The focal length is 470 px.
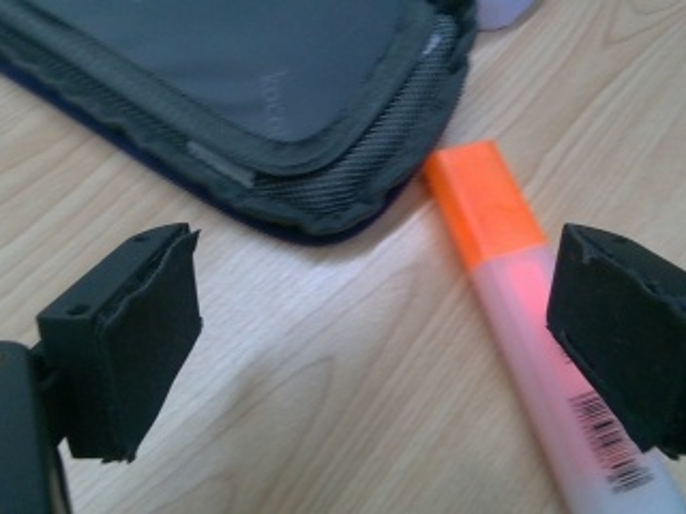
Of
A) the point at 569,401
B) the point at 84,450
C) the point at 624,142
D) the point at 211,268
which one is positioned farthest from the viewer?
the point at 624,142

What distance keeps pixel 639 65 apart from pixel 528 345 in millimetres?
145

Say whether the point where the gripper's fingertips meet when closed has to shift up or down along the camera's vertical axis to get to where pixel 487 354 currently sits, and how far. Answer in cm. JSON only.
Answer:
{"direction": "down", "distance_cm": 2.7}

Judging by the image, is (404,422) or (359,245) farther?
(359,245)

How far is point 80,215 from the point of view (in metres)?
0.151

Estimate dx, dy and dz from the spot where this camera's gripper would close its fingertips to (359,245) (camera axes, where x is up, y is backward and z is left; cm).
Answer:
(0.6, -3.9, 0.5)

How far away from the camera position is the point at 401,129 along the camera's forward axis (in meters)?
0.148

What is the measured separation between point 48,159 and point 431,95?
0.132 m

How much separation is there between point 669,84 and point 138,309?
0.714 feet

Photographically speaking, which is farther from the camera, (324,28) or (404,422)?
(324,28)

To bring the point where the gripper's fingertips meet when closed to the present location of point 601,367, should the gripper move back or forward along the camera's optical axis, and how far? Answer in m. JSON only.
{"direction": "back", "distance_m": 0.026}

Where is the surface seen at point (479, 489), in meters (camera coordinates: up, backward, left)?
(-0.061, -0.122, -0.036)

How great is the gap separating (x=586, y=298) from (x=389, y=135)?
8.1cm

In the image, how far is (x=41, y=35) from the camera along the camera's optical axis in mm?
160

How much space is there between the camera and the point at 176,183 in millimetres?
157

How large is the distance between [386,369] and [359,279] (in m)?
0.029

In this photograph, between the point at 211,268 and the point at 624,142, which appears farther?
the point at 624,142

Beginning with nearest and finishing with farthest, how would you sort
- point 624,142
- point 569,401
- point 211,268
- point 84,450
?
point 84,450
point 569,401
point 211,268
point 624,142

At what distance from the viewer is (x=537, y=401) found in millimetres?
122

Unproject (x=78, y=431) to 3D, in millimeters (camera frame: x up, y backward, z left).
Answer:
(-27, -71, 41)

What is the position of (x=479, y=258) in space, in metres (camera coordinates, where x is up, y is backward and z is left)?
(0.000, -0.137, -0.040)

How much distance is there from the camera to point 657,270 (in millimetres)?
78

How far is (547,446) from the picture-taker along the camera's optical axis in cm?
12.1

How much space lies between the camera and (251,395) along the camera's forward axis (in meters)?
0.130

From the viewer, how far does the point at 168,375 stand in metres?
0.087

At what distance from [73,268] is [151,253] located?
75 millimetres

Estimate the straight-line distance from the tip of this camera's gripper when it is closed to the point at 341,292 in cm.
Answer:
3.5
